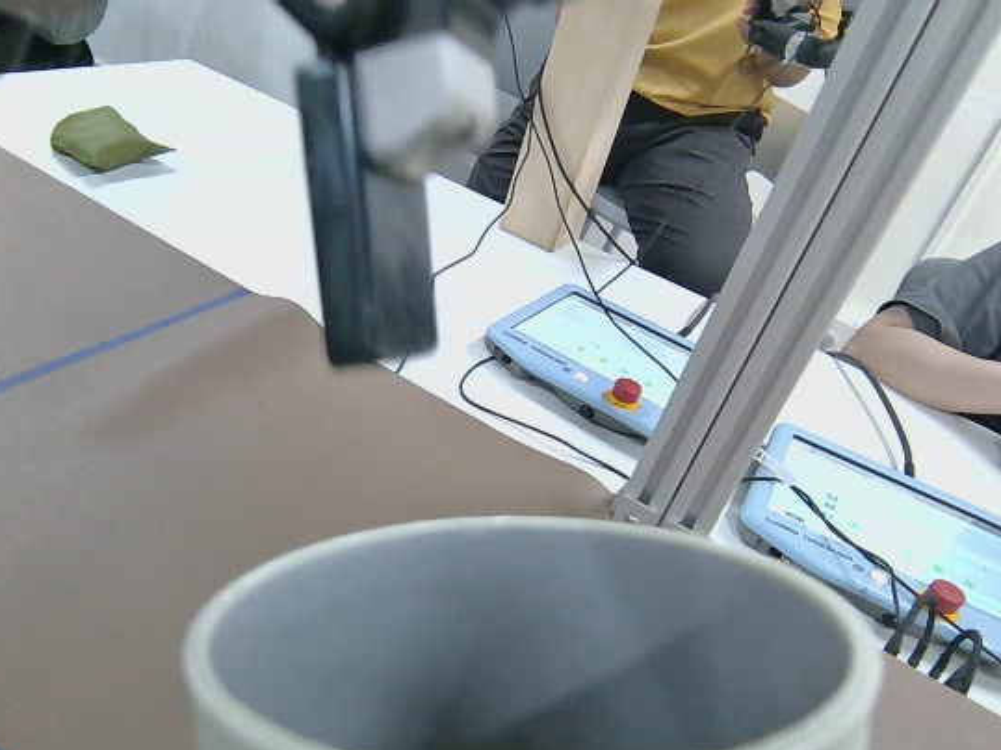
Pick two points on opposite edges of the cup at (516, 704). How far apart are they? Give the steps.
Physical size ≈ 9.5 cm
Endpoints: (194, 704), (873, 704)
Size in the image = 873 − 194 = 679 px
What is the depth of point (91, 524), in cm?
49.3
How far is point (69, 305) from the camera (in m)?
0.666
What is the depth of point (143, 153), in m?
1.138
